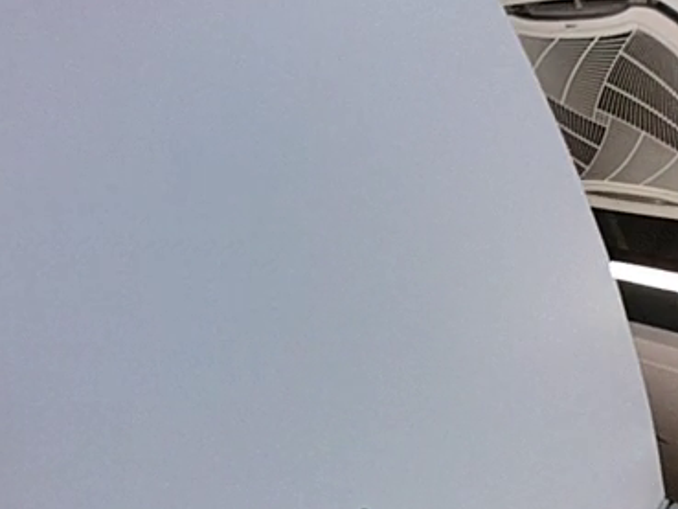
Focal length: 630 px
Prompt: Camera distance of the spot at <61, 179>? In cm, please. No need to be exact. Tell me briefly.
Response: Looks like 25 cm.

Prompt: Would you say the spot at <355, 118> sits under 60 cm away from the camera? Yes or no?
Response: Yes

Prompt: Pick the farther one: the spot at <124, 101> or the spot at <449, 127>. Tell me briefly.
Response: Farther: the spot at <449, 127>

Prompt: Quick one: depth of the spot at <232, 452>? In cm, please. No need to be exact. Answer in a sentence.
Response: That's 33 cm.

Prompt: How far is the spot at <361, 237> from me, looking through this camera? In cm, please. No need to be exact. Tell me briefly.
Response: Somewhere near 36 cm.

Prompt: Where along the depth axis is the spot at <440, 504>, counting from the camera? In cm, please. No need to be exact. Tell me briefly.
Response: Estimated at 46 cm.

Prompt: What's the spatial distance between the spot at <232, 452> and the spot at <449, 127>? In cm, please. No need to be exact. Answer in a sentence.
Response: That's roughly 24 cm.

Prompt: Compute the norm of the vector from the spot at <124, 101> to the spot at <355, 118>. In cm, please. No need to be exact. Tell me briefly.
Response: Roughly 13 cm in a straight line.

